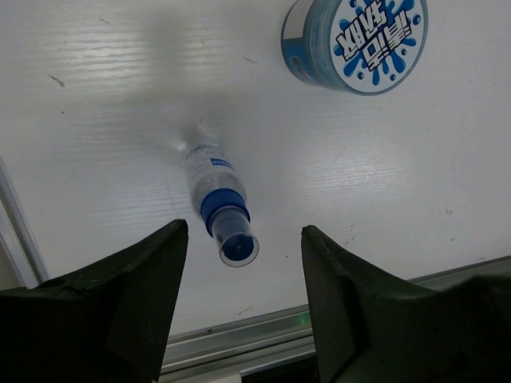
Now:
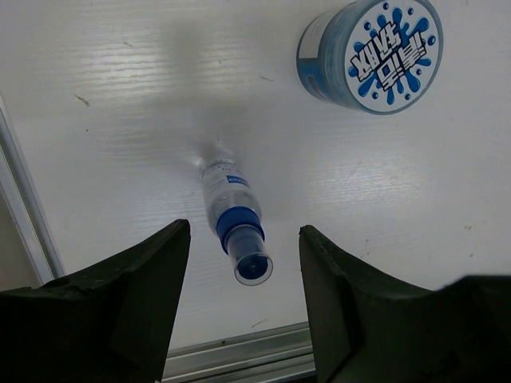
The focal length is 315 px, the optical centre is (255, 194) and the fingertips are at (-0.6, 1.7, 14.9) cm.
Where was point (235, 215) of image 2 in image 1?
[219, 197]
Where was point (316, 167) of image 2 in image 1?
[302, 153]
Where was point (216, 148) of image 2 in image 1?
[200, 132]
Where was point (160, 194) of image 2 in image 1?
[142, 180]
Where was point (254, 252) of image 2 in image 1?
[239, 232]
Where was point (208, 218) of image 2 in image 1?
[192, 203]
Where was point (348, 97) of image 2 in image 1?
[334, 77]
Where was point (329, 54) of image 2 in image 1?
[314, 33]
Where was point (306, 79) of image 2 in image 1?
[290, 61]
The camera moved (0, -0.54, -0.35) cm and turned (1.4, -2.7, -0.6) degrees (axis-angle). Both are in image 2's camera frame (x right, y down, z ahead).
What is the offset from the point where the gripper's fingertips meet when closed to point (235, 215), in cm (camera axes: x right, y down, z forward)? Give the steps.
Same point in image 1: (219, 197)
Lens distortion: small
Corrected for the turn = (219, 197) rotated by (-1.4, 2.7, 0.6) degrees = (234, 204)
Parallax in y = 204 − 215 = -11 px
Pixels from centre = 204 − 194 = 10 px
Depth = (focal length × move down − pixels from centre × move ahead) ÷ parallax = (315 × (-0.54) − 10 × (-0.35)) ÷ (-11) = (-170.1 − (-3.5)) ÷ (-11) = -166.6 ÷ (-11) = 15.1 cm
Right of the camera = (x − centre x) × depth ÷ focal length = (235 − 255) × 15.1 ÷ 315 = -1.0 cm
Down from the camera = (y − centre y) × depth ÷ focal length = (215 − 194) × 15.1 ÷ 315 = 1.0 cm
From the fingertips = (right, down, depth) − fingertips = (-1.0, 1.0, 15.1) − (-0.6, 1.7, 14.9) = (-0.4, -0.7, 0.2) cm
Between the fingers? maybe
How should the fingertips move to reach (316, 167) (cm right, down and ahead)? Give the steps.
Same point in image 1: (302, 153)
Lens distortion: small
Corrected for the turn = (302, 153) rotated by (-1.4, 2.7, 0.6) degrees = (318, 161)
Parallax in y = 161 − 167 = -6 px, too small to triangulate
Depth ≈ 26.4 cm
Right of the camera = (x − centre x) × depth ÷ focal length = (316 − 255) × 26.4 ÷ 315 = 5.1 cm
Down from the camera = (y − centre y) × depth ÷ focal length = (167 − 194) × 26.4 ÷ 315 = -2.3 cm
From the fingertips = (right, down, depth) − fingertips = (5.1, -2.3, 26.4) − (-0.6, 1.7, 14.9) = (5.7, -4.0, 11.5) cm
Between the fingers? no
